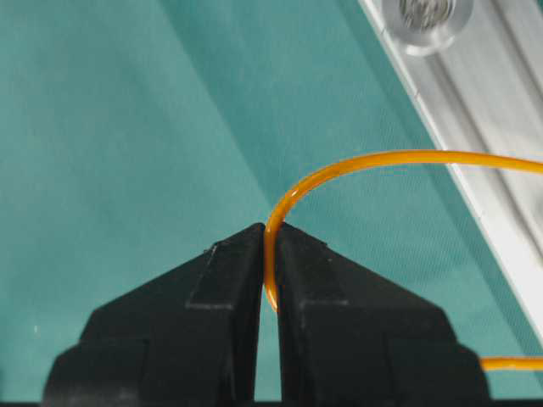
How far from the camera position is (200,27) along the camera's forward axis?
0.850 feet

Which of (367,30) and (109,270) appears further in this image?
(109,270)

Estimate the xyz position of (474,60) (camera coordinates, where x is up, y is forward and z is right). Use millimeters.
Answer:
(60, 219, 82)

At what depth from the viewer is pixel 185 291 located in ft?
0.298

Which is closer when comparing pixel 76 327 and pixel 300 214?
pixel 300 214

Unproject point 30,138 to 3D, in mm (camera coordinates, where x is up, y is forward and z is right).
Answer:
(38, 288, -124)

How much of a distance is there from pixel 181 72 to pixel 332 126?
77 millimetres

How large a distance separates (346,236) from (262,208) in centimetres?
4.5

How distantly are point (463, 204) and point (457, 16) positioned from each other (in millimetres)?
107

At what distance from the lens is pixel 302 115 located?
0.265 m

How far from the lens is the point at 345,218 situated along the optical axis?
0.276 m

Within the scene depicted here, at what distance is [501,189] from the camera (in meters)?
0.233

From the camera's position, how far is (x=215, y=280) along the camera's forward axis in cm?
9.7

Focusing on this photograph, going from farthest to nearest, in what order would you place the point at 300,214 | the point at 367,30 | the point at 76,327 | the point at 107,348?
the point at 76,327 → the point at 300,214 → the point at 367,30 → the point at 107,348

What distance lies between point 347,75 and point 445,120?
0.053 metres

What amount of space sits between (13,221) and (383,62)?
8.46 inches

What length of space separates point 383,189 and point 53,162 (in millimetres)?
172

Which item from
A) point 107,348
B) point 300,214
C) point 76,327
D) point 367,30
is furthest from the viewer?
point 76,327

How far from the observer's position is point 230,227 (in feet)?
0.943

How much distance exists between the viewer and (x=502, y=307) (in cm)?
27.5

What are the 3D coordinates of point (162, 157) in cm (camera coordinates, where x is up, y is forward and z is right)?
(2.8, 28.1, -5.4)

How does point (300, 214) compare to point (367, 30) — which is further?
point (300, 214)

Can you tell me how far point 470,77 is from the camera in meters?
0.221
